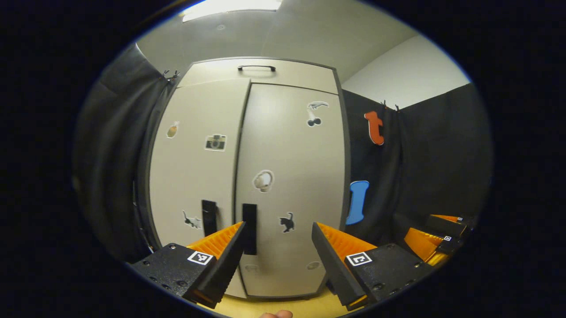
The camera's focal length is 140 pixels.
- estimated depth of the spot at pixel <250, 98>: 31 centimetres
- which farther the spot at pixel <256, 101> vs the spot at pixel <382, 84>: the spot at pixel <382, 84>
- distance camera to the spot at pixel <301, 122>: 31 centimetres
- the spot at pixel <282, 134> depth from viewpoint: 30 centimetres
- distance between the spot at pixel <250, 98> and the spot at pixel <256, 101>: 2 centimetres
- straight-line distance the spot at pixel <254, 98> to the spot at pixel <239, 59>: 24 centimetres
